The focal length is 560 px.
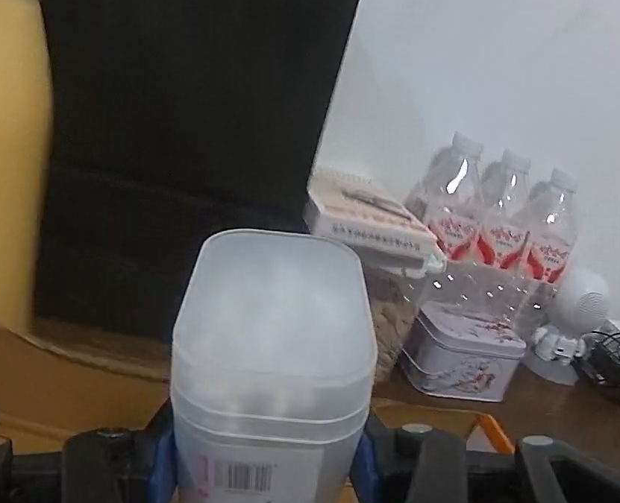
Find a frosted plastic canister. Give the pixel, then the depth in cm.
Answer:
(269,367), 10.5 cm

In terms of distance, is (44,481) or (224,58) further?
(224,58)

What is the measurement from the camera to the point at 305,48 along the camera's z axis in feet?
1.285

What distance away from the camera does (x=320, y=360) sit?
0.108m

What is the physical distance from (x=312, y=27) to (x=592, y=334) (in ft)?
1.615

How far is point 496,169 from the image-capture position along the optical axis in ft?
1.845

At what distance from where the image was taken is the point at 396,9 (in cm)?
50.4

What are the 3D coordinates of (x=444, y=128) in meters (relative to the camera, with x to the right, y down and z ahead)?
(0.139, -0.126, 0.553)

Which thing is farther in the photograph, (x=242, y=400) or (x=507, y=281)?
(x=507, y=281)

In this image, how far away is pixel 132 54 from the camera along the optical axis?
1.267 feet

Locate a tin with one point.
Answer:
(462, 357)

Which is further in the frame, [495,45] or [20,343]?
[495,45]

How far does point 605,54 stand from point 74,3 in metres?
0.550

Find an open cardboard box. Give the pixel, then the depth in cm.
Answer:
(61,367), 28.1 cm

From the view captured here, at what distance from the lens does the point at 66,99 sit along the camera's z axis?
38.8 cm

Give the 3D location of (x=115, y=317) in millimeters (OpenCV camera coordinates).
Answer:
(-160, 54, 437)

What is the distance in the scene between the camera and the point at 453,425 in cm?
33.2

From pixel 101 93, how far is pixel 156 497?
0.362 meters

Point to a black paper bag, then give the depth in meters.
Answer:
(188, 129), 0.407 meters

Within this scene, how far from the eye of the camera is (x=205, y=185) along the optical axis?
1.377ft

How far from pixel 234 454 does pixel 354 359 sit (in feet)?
0.102
